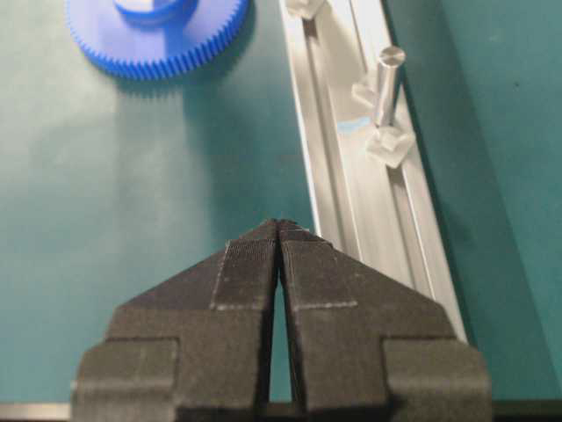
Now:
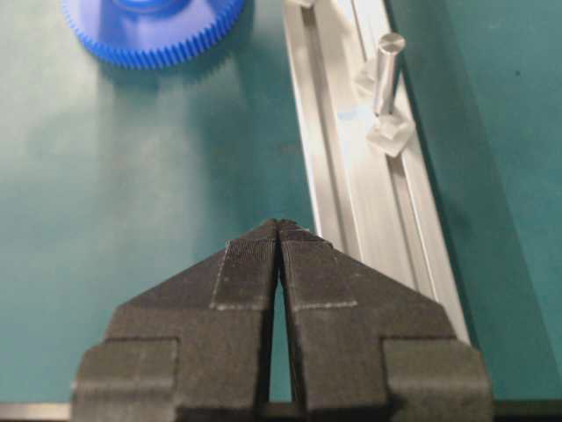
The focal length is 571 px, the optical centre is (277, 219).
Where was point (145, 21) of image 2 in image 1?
[149, 32]
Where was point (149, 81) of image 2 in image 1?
[152, 92]
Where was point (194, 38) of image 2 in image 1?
[196, 49]
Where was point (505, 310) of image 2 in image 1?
[505, 320]
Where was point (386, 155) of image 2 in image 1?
[387, 166]
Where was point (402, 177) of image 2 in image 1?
[403, 188]
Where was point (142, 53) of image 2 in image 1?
[145, 64]
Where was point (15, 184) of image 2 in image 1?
[18, 193]
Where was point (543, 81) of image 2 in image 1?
[542, 93]
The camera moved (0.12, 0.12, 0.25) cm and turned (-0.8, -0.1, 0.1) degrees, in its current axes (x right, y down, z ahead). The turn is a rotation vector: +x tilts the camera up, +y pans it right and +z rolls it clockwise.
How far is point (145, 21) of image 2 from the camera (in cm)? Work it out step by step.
In image 1: (149, 32)
Lens distortion: small
Corrected for the turn = (149, 32) rotated by (0.8, 0.1, -0.1) degrees = (149, 23)
Parallax in x = 149 - 145 = 4 px, too small to triangulate
Depth by eye ≈ 34.4 cm
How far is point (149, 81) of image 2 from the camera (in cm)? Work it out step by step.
In image 1: (152, 92)
Lens distortion: small
Corrected for the turn = (152, 92) rotated by (0.8, 0.1, -0.1) degrees = (152, 84)
Parallax in x = 152 - 149 = 3 px, too small to triangulate
Depth by eye ≈ 34.8 cm
